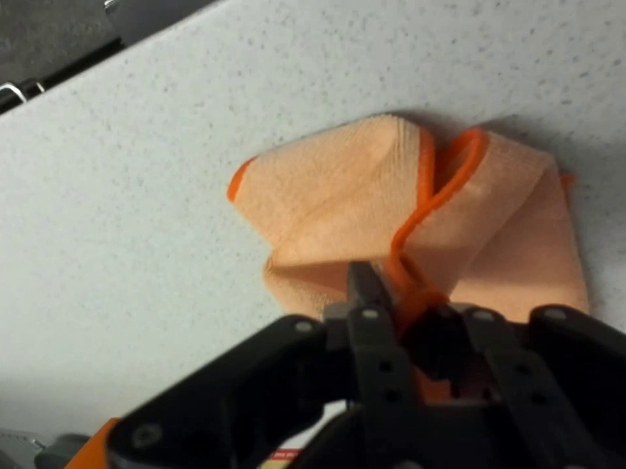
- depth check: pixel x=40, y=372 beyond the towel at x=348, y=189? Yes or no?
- Yes.
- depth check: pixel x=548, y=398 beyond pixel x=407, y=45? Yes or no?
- No.
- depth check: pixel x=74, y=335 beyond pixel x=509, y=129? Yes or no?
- Yes.
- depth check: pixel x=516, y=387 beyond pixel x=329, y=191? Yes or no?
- No.
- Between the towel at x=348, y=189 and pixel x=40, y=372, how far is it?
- approx 19.5 inches
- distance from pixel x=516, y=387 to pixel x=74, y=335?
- 18.2 inches
